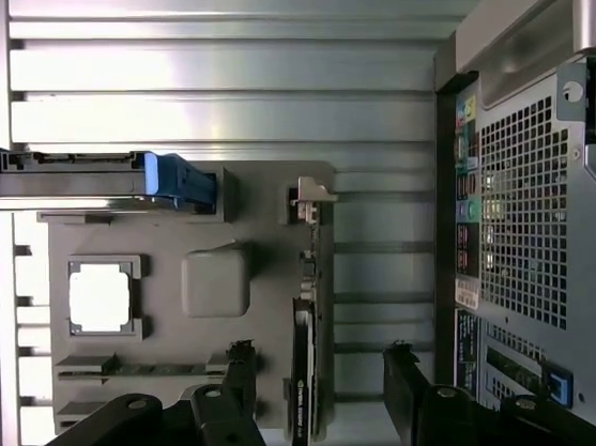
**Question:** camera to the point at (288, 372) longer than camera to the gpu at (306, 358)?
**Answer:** Yes

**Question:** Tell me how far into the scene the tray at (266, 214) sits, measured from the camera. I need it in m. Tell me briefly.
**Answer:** I'd estimate 0.325m.

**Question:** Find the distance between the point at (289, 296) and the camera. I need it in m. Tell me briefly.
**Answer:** Approximately 0.326m.

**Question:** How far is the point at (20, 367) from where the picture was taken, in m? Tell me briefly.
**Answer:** About 0.328m from the camera.

